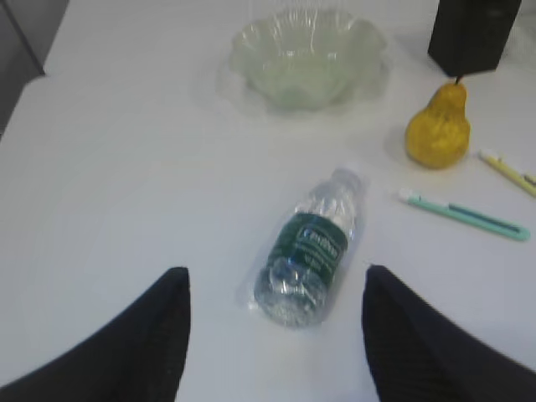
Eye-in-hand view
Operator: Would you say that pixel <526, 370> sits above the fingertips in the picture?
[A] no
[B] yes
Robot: [A] no
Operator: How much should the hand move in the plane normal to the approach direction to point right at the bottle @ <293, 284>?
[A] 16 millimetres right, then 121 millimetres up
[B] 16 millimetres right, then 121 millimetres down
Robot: [B] 16 millimetres right, then 121 millimetres down
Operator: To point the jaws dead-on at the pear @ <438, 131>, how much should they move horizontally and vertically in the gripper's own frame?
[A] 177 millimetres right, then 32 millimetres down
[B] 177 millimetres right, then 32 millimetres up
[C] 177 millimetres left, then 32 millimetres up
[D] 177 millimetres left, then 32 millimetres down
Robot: [A] 177 millimetres right, then 32 millimetres down
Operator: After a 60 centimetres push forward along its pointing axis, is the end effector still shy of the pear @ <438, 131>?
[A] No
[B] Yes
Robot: [A] No
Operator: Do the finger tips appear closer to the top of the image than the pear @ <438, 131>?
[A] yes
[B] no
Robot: [B] no
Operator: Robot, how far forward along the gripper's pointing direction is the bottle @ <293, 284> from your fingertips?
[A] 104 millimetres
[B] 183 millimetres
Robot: [B] 183 millimetres
